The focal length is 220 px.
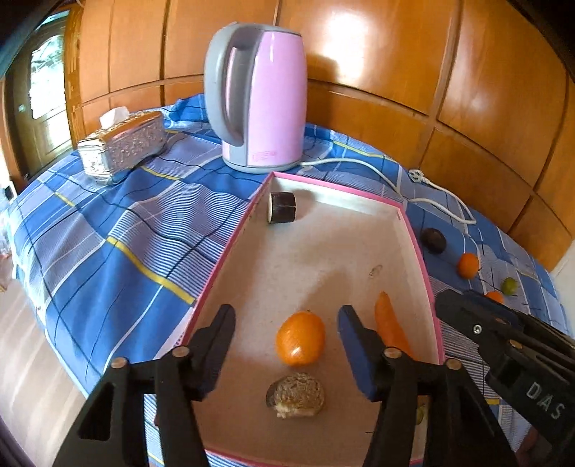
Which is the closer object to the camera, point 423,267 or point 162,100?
point 423,267

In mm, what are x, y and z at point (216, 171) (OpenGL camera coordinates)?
(-114, 130, -336)

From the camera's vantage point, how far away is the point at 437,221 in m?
0.305

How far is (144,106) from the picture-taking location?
53.8cm

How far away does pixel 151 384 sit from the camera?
0.198ft

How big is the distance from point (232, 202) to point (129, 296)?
17.0cm

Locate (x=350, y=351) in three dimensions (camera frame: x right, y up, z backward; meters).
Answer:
(0.030, -0.046, -0.090)

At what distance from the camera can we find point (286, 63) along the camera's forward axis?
227 mm

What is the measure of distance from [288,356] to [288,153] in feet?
0.984

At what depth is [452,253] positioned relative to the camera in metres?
0.272

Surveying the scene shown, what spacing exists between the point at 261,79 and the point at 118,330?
0.332 m

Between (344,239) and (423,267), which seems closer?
(423,267)

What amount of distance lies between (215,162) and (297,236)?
0.227m

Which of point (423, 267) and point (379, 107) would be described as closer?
point (423, 267)

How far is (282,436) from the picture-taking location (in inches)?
4.19

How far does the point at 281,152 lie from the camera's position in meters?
0.322

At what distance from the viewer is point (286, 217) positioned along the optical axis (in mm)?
242

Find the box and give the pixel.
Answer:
(427, 272)
